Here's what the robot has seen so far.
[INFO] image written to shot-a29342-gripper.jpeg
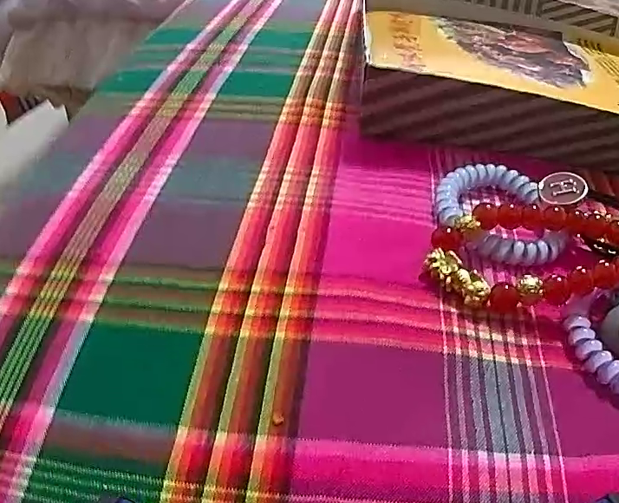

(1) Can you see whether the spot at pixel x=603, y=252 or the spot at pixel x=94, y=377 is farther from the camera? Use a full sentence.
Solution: Between the spot at pixel x=94, y=377 and the spot at pixel x=603, y=252, the one that lies farther from the camera is the spot at pixel x=603, y=252.
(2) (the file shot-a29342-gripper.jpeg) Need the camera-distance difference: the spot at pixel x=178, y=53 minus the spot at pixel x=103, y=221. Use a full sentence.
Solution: The front-to-back separation from the spot at pixel x=103, y=221 back to the spot at pixel x=178, y=53 is 12.6 centimeters.
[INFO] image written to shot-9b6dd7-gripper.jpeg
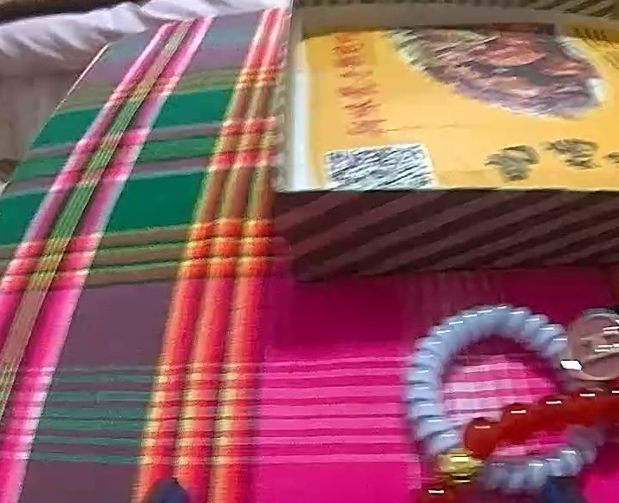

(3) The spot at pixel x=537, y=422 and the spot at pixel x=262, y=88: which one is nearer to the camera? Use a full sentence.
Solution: Weighing the spot at pixel x=537, y=422 against the spot at pixel x=262, y=88 for camera distance, the nearer is the spot at pixel x=537, y=422.
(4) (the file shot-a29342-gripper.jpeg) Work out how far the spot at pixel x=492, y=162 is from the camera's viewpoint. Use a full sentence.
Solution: In camera coordinates, the spot at pixel x=492, y=162 has a depth of 23.3 centimeters.
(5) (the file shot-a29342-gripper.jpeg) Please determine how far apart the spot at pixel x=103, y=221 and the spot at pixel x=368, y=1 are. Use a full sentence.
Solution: The 3D distance between the spot at pixel x=103, y=221 and the spot at pixel x=368, y=1 comes to 30.7 centimeters.
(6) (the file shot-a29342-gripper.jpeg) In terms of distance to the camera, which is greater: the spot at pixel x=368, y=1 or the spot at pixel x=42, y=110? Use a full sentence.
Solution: Between the spot at pixel x=368, y=1 and the spot at pixel x=42, y=110, the greater distance from the camera belongs to the spot at pixel x=42, y=110.
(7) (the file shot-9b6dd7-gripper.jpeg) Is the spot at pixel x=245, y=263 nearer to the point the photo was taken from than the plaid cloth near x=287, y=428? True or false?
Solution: false
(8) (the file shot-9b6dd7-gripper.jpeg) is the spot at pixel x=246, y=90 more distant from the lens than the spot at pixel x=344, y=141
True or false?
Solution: true
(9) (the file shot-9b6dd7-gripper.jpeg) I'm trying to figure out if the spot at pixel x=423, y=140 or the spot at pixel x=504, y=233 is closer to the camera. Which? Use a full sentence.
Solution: Comparing the spot at pixel x=423, y=140 with the spot at pixel x=504, y=233, the nearer to the camera is the spot at pixel x=504, y=233.
